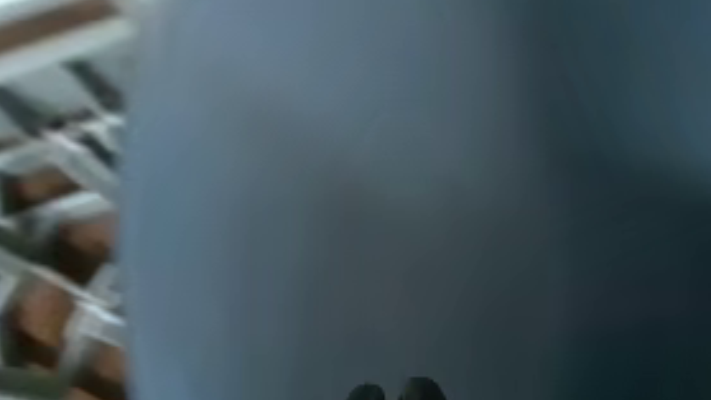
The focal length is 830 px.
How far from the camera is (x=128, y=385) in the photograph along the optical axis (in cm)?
30.6

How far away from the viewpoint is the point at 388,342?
110mm

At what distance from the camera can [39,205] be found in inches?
12.71

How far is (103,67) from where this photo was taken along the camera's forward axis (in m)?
0.299

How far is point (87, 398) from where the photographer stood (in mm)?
301
